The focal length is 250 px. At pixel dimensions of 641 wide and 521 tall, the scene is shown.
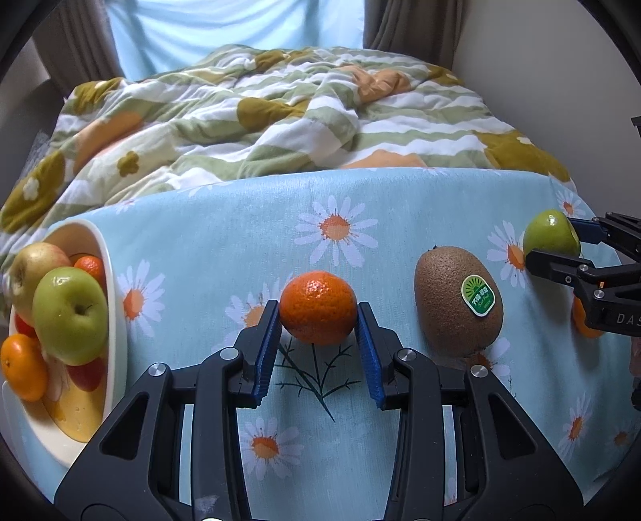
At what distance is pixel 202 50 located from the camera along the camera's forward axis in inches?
34.34

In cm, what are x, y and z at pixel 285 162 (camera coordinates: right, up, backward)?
(-5.4, 12.9, -37.1)

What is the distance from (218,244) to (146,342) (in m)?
0.085

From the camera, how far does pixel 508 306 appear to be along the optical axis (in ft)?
0.432

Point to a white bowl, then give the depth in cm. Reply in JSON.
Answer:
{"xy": [114, 320], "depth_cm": 9.3}

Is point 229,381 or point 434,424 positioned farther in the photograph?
point 229,381

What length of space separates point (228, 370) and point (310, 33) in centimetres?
140.8

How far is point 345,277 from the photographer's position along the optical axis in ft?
0.477

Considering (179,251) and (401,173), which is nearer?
(179,251)

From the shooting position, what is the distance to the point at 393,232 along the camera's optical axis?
0.161 m

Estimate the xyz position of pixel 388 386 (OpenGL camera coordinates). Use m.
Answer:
(0.022, -0.046, -0.069)

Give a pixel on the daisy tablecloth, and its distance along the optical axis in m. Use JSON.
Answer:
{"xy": [240, 240], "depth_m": 0.158}

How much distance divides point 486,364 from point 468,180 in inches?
6.04

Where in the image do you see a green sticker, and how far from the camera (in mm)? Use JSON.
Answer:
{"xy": [478, 296], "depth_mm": 100}

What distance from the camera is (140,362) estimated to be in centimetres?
11.5

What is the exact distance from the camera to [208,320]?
13.2 cm

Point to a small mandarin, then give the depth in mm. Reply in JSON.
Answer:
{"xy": [318, 307], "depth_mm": 102}

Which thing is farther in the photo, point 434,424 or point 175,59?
point 175,59

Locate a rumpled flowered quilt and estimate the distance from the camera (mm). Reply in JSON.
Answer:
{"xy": [280, 112], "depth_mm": 481}

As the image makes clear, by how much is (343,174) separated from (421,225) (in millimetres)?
71

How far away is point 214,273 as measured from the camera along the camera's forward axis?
14.7cm

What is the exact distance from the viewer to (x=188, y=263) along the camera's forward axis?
0.150 metres
